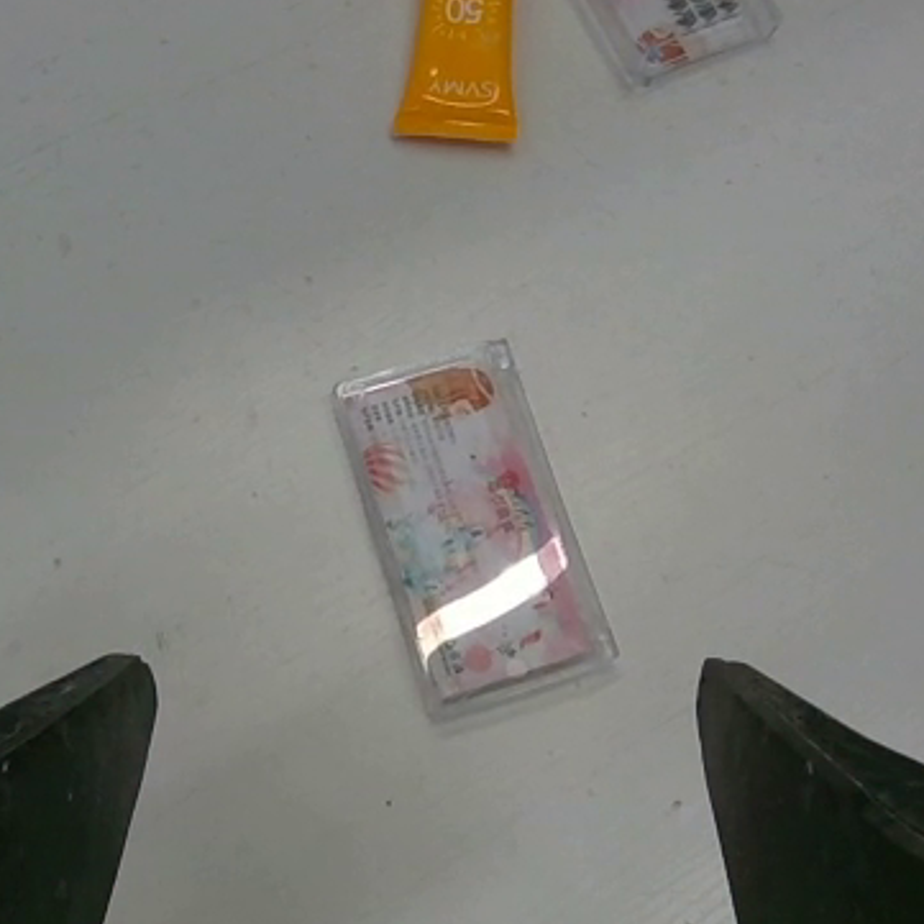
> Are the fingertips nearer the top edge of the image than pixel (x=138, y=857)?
yes
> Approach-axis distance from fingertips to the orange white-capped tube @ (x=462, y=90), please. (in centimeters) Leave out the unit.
28.8
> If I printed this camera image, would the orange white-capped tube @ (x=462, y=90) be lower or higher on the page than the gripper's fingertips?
higher
